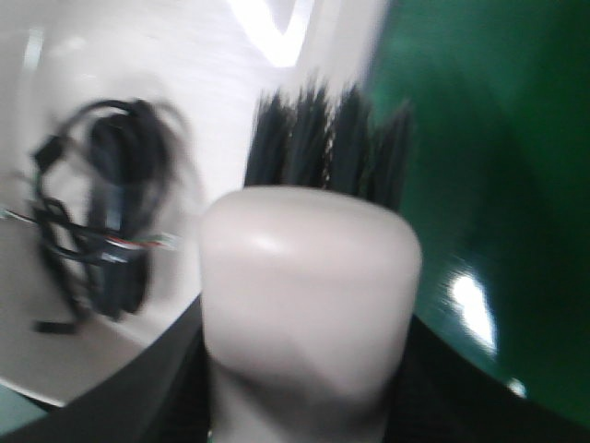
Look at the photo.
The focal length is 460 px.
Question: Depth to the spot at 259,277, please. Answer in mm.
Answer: Estimated at 83 mm.

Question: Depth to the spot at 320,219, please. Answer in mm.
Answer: Estimated at 81 mm.

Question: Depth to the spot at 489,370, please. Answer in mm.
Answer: Estimated at 214 mm.

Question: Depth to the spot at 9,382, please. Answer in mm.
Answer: Estimated at 224 mm.

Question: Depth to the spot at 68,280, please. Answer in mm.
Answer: Estimated at 231 mm.

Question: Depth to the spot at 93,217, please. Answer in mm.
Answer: Estimated at 209 mm.

